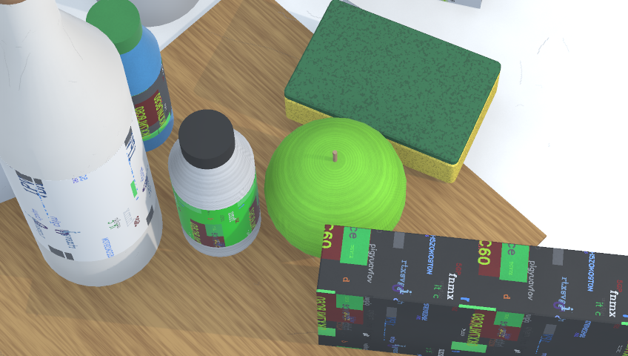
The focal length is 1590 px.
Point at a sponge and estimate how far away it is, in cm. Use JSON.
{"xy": [395, 87], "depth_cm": 96.0}
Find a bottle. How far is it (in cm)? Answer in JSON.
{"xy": [215, 185], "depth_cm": 87.1}
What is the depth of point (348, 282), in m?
0.849
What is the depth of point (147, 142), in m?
0.972
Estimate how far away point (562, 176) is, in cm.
97.2
